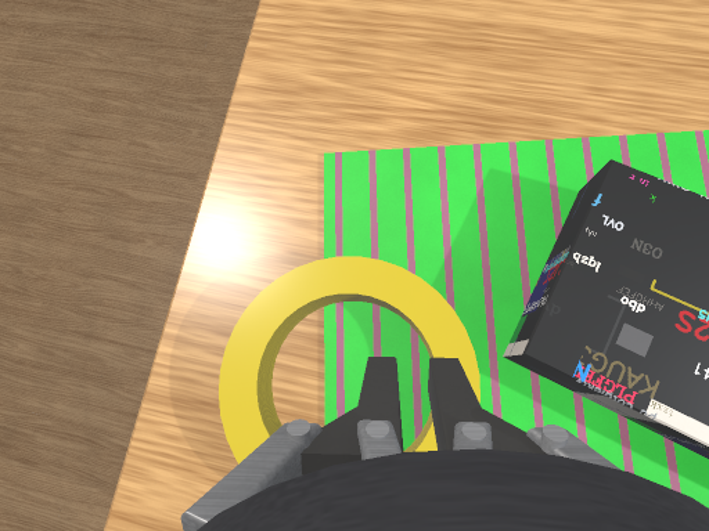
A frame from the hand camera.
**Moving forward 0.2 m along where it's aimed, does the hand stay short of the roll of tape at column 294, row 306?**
nope

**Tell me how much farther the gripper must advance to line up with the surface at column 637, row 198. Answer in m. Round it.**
Something like 0.09 m.

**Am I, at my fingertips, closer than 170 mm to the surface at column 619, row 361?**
yep

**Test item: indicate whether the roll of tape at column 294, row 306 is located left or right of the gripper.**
Going by the photo, left.

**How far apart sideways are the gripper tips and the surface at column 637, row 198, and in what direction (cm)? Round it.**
From here, 9 cm right.

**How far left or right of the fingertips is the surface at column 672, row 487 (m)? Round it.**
Looks like 0.12 m right.

